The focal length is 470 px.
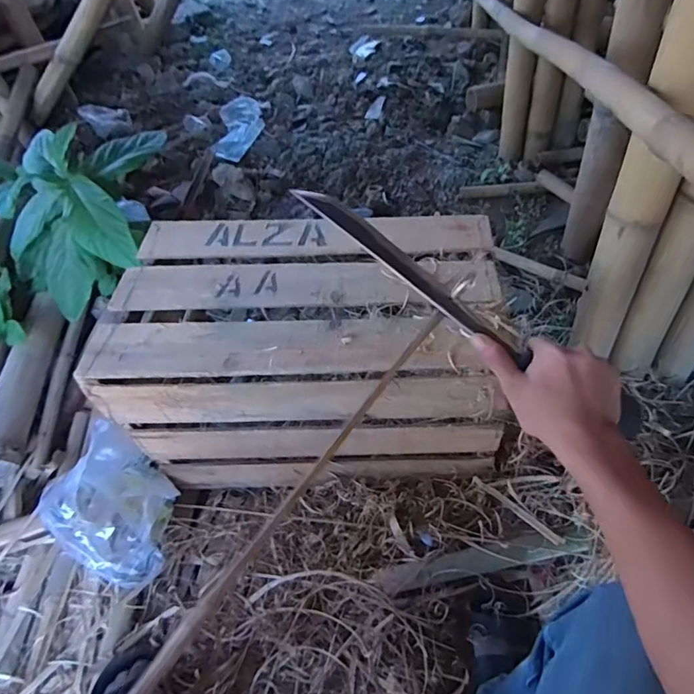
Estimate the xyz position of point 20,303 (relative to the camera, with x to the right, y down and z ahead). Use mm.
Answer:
(-772, -101, 1213)

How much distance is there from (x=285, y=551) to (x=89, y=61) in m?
2.530

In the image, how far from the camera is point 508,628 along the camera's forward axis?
655 mm

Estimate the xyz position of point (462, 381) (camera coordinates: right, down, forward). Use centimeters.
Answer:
(15.6, 4.6, 60.9)

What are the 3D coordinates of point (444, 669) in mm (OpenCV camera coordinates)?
(145, 472, 656)

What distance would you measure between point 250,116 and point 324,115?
279mm

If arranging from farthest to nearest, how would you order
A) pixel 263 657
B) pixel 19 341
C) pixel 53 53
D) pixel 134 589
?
1. pixel 53 53
2. pixel 19 341
3. pixel 134 589
4. pixel 263 657

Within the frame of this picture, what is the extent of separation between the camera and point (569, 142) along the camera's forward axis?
4.867 ft

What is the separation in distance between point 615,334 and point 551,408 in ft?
1.983

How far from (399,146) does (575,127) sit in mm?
583

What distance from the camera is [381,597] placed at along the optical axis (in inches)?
27.40

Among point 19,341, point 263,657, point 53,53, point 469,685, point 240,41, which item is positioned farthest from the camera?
point 240,41

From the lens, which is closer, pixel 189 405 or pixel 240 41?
pixel 189 405

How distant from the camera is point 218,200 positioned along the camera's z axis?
1.560 meters

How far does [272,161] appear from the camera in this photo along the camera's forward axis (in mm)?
1707

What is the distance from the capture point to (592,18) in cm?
125.0

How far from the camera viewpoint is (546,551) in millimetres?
673

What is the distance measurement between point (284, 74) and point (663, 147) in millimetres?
2058

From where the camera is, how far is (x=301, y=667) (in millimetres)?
682

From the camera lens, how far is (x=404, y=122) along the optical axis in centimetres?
178.0

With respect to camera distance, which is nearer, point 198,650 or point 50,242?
point 198,650

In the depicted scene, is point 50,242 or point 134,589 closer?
point 134,589

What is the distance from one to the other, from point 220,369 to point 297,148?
130.4 cm
